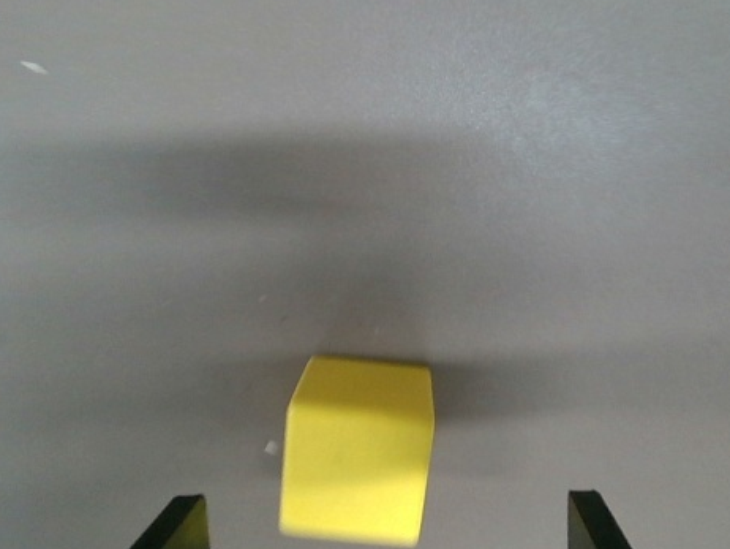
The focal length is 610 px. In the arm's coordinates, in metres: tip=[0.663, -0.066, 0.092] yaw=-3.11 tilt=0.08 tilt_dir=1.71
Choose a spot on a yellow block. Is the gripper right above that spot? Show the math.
Yellow block: at (359, 427)
Where the gripper would land: (394, 428)
Offset right in the image ≈ -0.012 m
Offset up in the image ≈ 0.000 m
Image right, in the arm's axes = (cos(yaw), sin(yaw)) = (cos(-3.11), sin(-3.11)) = (-1.000, -0.032)
Image up, in the arm's axes = (-sin(yaw), cos(yaw)) = (0.032, -1.000)
Move = offset right × image right + offset up × image up = -0.012 × (-1.000, -0.032) + 0.000 × (0.032, -1.000) = (0.012, 0.000) m
Goal = tip + move = (0.663, -0.066) + (0.012, 0.000) = (0.675, -0.066) m
Distance to move = √(0.012² + 0.000²) = 0.012 m
Lined up (within 0.02 m)? 0.012 < 0.02, so yes
